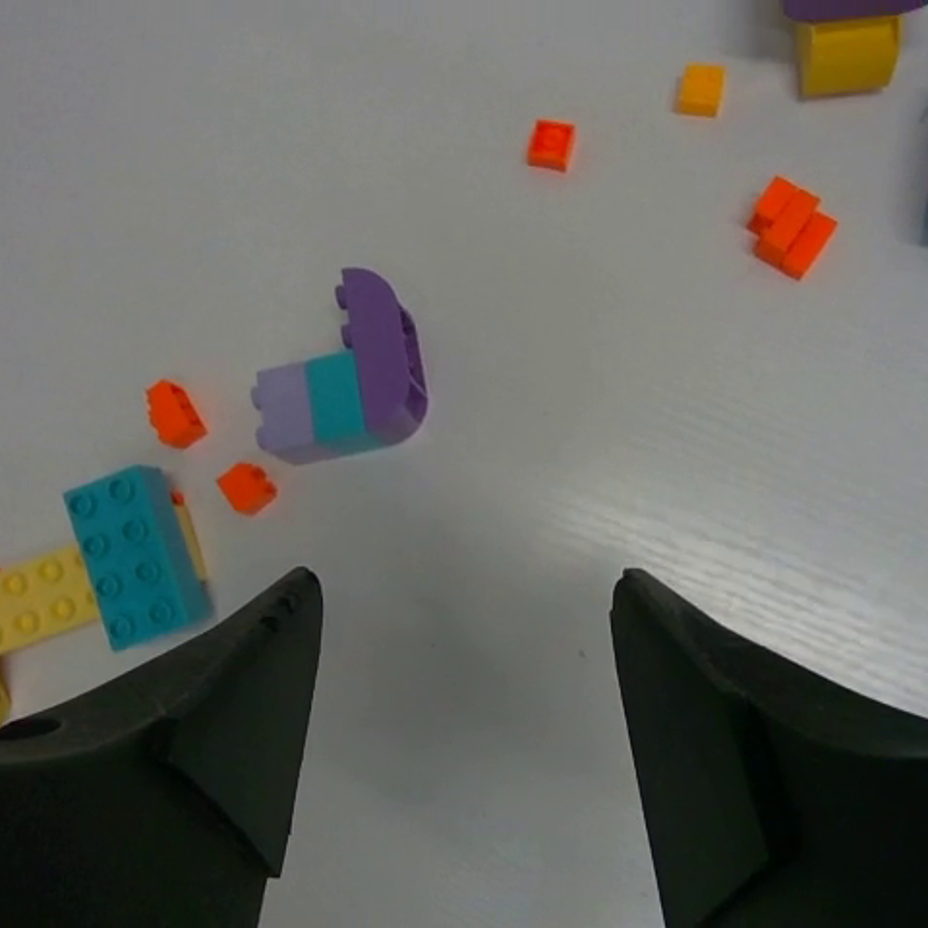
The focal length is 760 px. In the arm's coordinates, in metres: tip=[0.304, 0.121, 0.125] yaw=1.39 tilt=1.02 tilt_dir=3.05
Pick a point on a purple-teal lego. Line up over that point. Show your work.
Purple-teal lego: pixel (354, 379)
Spot straight below the gripper: (527, 594)
Gap right in the picture ≈ -0.058 m
Gap up in the picture ≈ 0.076 m
Picture right, in the arm's axes = (cos(yaw), sin(yaw)) = (cos(1.39), sin(1.39)) = (0.180, 0.984)
Picture up, in the arm's axes = (-sin(yaw), cos(yaw)) = (-0.984, 0.180)
Move = gap right · picture right + gap up · picture up = -0.058 · (0.180, 0.984) + 0.076 · (-0.984, 0.180) = (-0.085, -0.043) m
Goal = tip + move = (0.304, 0.121) + (-0.085, -0.043) = (0.219, 0.078) m
Distance to move = √((-0.085)² + (-0.043)²) = 0.095 m
Lined up already (within 0.02 m)? 0.095 ≥ 0.02, so no
